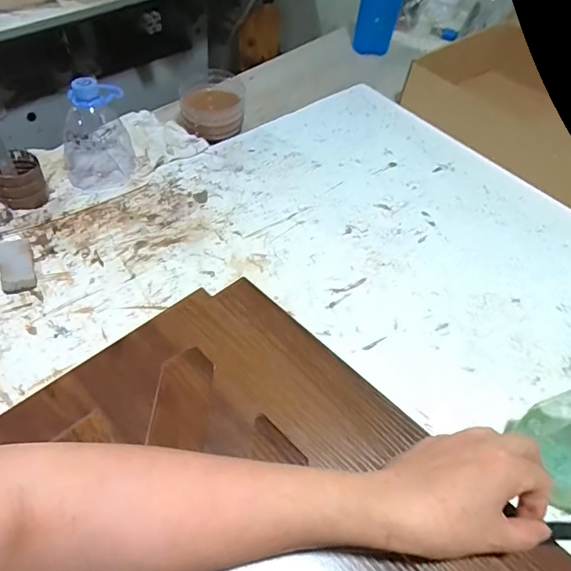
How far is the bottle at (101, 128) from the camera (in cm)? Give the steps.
Endpoints: (86, 77), (103, 190)
Actual size ~ 15.5 cm
Apparent size = sqrt((103 - 86)**2 + (190 - 77)**2) = 114 px
Focal length ~ 450 px
Depth = focal length * actual size / apparent size = 450 * 15.5 / 114 = 61.2 cm
